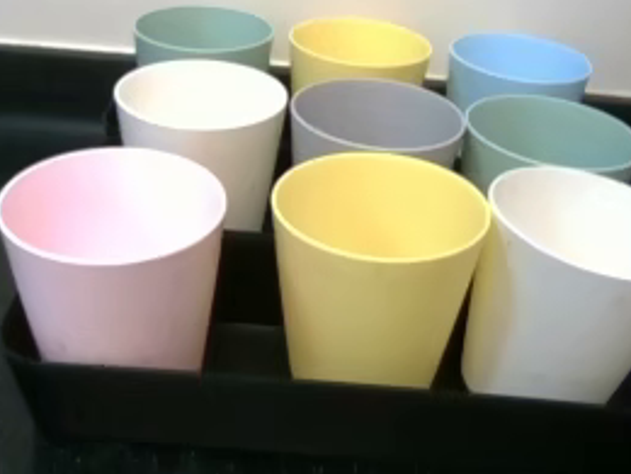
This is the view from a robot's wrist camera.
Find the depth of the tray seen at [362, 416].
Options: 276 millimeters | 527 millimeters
276 millimeters
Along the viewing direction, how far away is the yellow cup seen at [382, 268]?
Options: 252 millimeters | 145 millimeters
252 millimeters
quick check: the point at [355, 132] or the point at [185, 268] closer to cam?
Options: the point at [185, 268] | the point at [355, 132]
the point at [185, 268]
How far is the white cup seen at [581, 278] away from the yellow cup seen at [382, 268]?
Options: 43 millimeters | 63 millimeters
63 millimeters
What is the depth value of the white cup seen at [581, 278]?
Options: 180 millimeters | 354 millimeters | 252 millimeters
252 millimeters
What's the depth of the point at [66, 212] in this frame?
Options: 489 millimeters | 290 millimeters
290 millimeters
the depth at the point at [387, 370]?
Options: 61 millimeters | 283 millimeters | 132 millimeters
283 millimeters
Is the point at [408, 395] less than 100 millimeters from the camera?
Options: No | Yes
No
